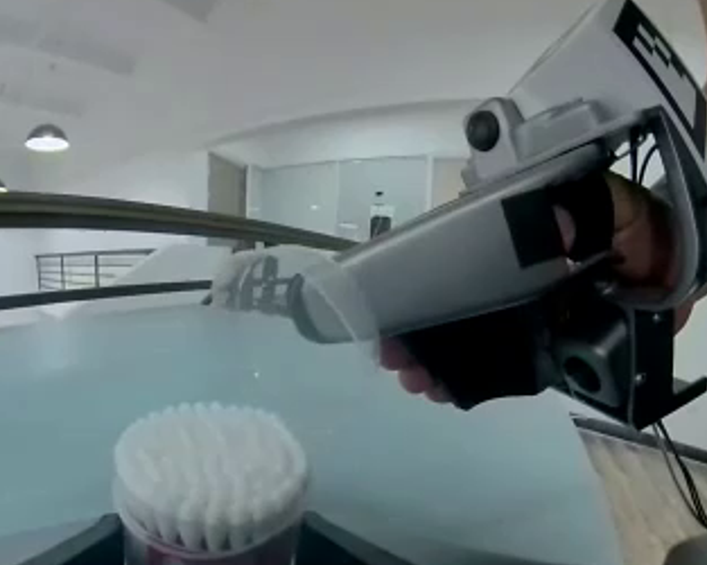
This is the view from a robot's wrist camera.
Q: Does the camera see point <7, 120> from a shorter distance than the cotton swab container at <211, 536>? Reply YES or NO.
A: NO.
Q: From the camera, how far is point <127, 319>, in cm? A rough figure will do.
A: About 59 centimeters.
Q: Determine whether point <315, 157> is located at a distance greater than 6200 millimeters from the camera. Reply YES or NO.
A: NO.
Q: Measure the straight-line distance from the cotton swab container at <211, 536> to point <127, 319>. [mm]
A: About 687 millimeters.
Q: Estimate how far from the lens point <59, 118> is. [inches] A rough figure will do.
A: About 147 inches.
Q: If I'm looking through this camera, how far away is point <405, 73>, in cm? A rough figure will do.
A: About 282 centimeters.
